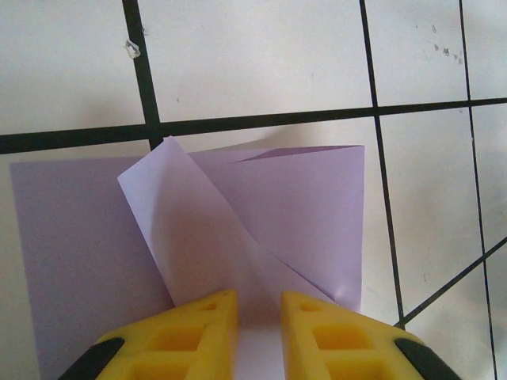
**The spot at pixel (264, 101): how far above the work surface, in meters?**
0.000m

